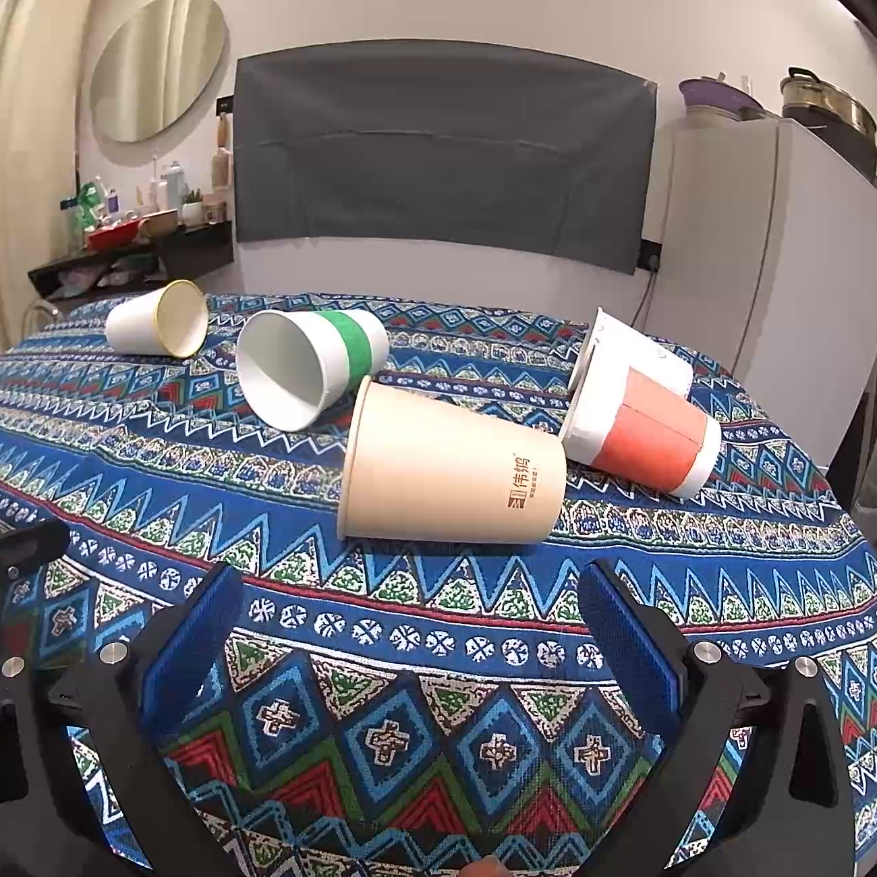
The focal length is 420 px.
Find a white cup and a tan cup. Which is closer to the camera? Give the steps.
White cup: at (295, 360), depth ≈ 26.5 cm
Tan cup: at (430, 470), depth ≈ 15.1 cm
Depths: 15.1 < 26.5
Closer to the camera: tan cup
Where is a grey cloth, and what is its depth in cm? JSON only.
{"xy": [486, 144], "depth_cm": 83.6}
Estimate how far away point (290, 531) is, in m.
0.188
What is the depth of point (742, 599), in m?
0.154
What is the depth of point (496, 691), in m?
0.128
